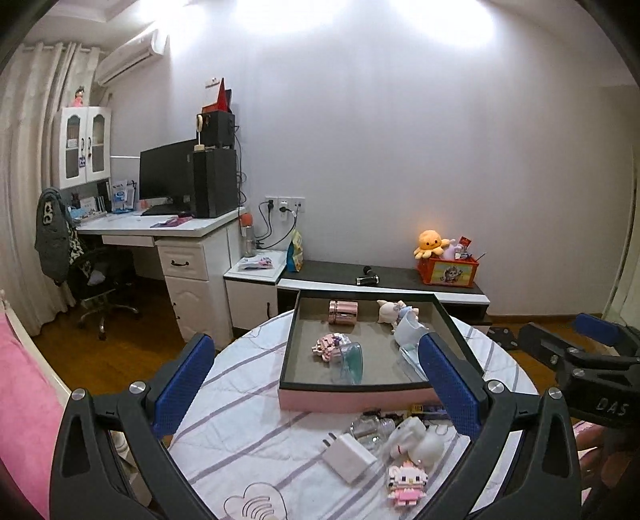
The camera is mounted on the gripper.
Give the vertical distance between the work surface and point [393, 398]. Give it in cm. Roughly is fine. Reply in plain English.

It's 3 centimetres up.

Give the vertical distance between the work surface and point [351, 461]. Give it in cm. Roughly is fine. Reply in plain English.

It's 2 centimetres up.

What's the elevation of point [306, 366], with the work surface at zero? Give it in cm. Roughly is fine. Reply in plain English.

Its height is 0 centimetres.

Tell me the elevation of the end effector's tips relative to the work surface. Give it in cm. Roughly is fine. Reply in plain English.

The drop is 21 centimetres.

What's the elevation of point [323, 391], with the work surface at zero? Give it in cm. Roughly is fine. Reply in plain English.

It's 5 centimetres up.

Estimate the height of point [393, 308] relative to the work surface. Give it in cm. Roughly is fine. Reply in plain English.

It's 4 centimetres up.

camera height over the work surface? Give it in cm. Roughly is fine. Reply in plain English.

It's 29 centimetres up.

